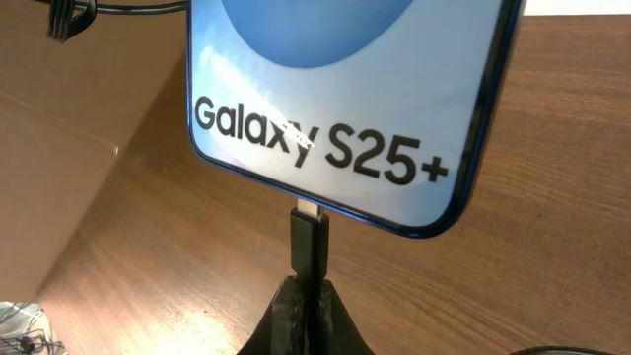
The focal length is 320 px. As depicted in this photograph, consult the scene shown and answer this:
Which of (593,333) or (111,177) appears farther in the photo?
(111,177)

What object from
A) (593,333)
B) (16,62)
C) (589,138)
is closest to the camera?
(593,333)

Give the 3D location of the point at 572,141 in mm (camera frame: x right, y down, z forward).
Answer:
(290, -39, 354)

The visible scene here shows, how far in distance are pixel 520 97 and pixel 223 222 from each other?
0.477 metres

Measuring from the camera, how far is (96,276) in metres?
0.656

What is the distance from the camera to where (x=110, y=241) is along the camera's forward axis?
0.681 m

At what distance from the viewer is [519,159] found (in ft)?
1.224

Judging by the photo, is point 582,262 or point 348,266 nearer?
point 582,262

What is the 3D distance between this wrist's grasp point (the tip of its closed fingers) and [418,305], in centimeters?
31.4

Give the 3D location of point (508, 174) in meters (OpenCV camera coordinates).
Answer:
(0.229, -0.003, 0.372)

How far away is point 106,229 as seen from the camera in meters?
0.705

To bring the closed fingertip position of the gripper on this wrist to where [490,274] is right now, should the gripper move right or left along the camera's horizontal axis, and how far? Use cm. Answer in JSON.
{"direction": "right", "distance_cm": 19.1}

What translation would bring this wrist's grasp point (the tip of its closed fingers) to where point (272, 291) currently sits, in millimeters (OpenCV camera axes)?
(-57, 129, 361)

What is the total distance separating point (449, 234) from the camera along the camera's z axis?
1.236 ft

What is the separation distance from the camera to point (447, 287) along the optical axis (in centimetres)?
35.5

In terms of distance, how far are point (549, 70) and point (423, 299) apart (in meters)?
0.322

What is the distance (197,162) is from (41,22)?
1.352 feet

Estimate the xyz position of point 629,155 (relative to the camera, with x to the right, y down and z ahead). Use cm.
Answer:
(32.6, -2.2, 32.6)

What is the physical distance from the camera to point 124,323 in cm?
56.5

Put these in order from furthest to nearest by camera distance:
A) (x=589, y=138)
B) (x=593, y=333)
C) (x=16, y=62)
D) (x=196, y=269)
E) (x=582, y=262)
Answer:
(x=16, y=62)
(x=196, y=269)
(x=589, y=138)
(x=582, y=262)
(x=593, y=333)

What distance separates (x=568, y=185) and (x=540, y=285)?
0.366 feet

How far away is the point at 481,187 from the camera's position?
1.245 feet

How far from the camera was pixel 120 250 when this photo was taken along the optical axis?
25.64 inches

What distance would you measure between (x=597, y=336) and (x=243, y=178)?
49.4 cm

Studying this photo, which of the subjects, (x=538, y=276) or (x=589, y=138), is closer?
(x=538, y=276)

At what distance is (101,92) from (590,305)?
3.028ft

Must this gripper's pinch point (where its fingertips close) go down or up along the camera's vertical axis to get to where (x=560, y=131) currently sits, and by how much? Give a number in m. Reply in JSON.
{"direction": "up", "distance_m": 0.086}
